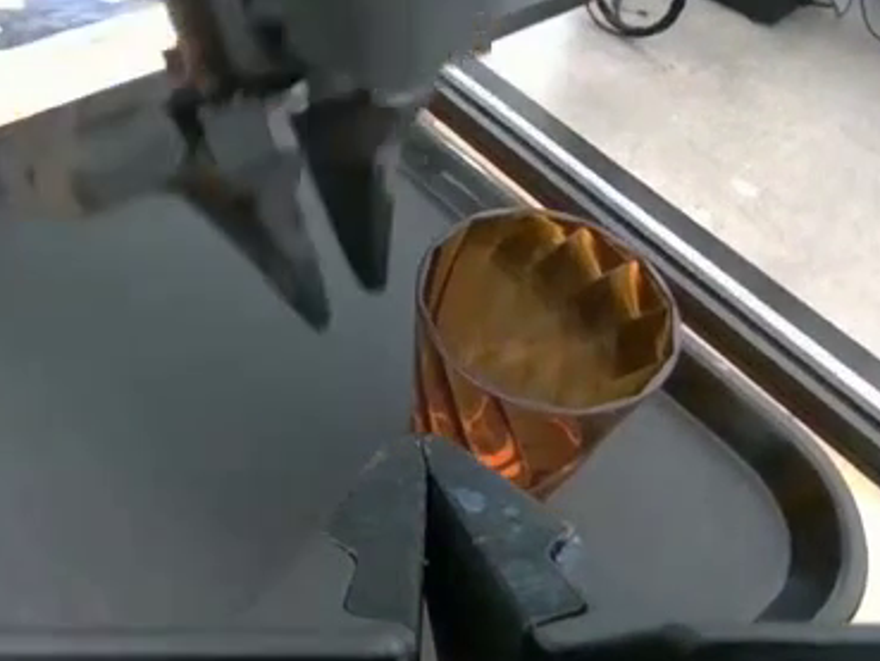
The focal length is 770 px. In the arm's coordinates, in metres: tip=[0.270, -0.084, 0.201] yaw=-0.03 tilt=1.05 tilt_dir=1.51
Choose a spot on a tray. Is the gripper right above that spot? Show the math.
Tray: pixel (48, 492)
Spot straight below the gripper: below the image
Offset right in the image ≈ -0.134 m
Offset up in the image ≈ 0.106 m
Image right, in the arm's axes = (cos(yaw), sin(yaw)) = (cos(-0.03), sin(-0.03)) = (1.000, -0.030)
Image up, in the arm's axes = (-sin(yaw), cos(yaw)) = (0.030, 1.000)
Move = offset right · image right + offset up · image up = -0.134 · (1.000, -0.030) + 0.106 · (0.030, 1.000) = (-0.131, 0.110) m
Goal = tip + move = (0.270, -0.084) + (-0.131, 0.110) = (0.139, 0.026) m
Distance to move = √((-0.131)² + 0.110²) = 0.171 m
Lined up (within 0.02 m)? 0.171 ≥ 0.02, so no
